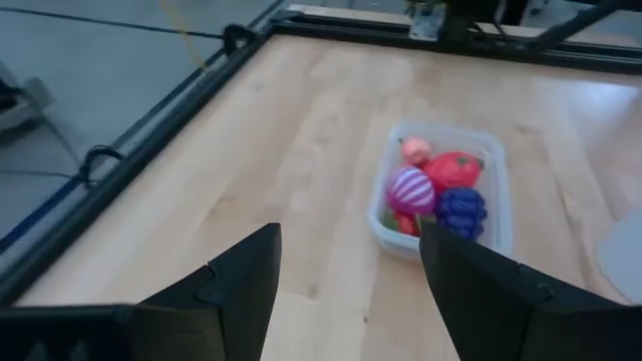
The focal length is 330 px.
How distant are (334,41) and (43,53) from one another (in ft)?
9.71

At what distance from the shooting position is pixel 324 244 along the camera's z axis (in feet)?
1.09

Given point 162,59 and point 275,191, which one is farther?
point 162,59

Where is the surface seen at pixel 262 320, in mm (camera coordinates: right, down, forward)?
(-16, 36, 85)

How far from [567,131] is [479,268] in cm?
50.4

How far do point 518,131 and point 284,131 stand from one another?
1.088 ft

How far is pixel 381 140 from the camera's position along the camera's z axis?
1.461 feet

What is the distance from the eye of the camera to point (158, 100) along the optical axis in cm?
208.5

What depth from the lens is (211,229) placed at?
34.5 cm

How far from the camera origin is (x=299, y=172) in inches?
15.85

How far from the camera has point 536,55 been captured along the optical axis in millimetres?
595

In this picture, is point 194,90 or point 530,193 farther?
point 194,90

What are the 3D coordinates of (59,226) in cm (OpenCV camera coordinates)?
(-26.7, 4.2, 32.4)

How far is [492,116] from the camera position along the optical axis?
0.48 meters

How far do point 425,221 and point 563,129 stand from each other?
0.30 m

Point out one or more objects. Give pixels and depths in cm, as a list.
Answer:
- produce [453, 170]: 34.1 cm

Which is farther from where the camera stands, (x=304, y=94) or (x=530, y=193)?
(x=304, y=94)

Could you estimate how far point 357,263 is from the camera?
0.32 meters
